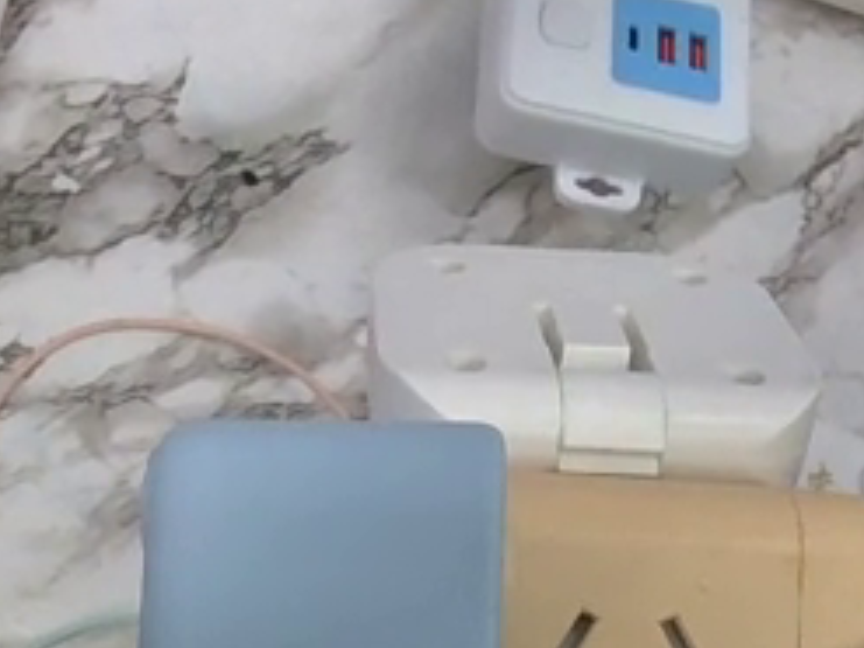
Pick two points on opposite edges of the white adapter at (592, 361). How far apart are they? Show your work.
Actual size ~ 6.5 cm
Opposite edges: (370, 347), (821, 376)
Size in pixels = sqrt((821 - 370)**2 + (376 - 347)**2) = 452 px
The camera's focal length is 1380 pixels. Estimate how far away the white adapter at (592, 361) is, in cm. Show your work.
Depth = focal length * actual size / size in pixels = 1380 * 6.5 / 452 = 19.8 cm
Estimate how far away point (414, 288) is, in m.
0.213
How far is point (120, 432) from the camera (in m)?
0.423
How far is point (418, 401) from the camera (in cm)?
18.9
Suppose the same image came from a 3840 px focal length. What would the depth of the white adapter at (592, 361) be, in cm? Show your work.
Depth = focal length * actual size / size in pixels = 3840 * 6.5 / 452 = 55.2 cm
